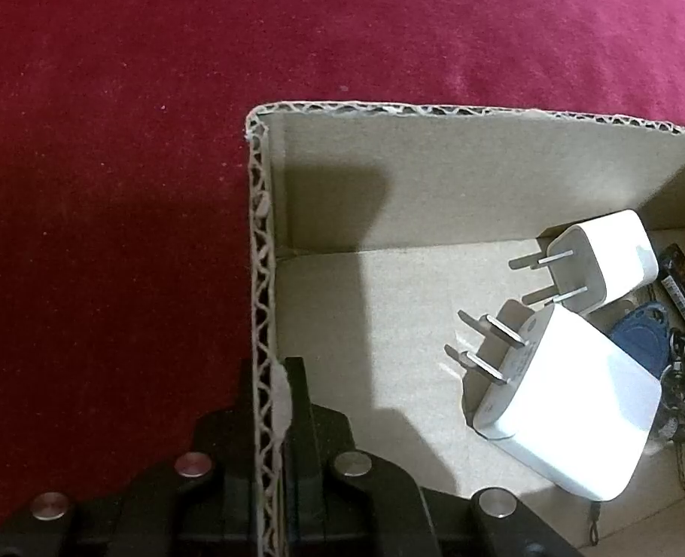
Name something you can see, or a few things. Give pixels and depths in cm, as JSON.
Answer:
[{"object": "open cardboard box", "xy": [427, 169], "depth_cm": 11.1}]

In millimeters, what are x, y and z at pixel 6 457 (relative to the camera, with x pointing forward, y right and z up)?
(113, -105, -61)

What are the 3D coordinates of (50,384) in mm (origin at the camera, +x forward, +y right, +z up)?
(124, -91, -36)

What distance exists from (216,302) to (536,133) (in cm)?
10.4

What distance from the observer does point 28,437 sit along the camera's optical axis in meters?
0.117

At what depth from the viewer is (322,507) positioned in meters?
0.074

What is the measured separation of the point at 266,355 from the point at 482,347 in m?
0.090

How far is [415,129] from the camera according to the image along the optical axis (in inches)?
3.78

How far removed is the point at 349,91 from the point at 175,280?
101mm

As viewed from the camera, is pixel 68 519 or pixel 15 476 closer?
pixel 68 519

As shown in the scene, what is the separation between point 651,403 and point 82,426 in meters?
0.176

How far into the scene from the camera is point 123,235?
0.478ft

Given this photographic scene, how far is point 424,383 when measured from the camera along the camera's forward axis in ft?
0.450

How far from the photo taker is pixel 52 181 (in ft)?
0.495

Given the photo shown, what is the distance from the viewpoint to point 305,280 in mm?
144

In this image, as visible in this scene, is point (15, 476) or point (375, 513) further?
point (15, 476)

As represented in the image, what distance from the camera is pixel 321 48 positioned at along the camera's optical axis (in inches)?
7.28

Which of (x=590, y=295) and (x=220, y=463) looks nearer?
(x=220, y=463)
